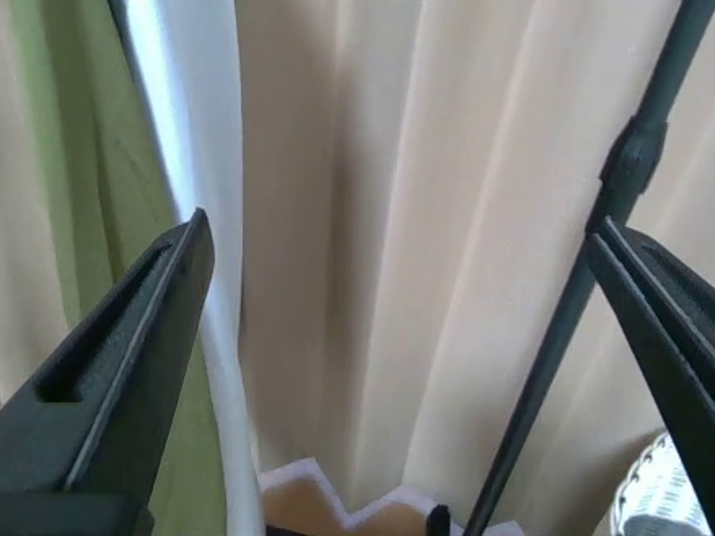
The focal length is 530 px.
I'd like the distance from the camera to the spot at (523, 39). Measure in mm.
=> 513 millimeters.
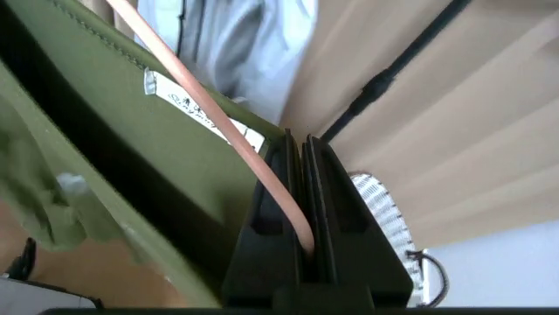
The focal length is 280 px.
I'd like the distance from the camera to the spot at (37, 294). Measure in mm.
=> 586 millimeters.
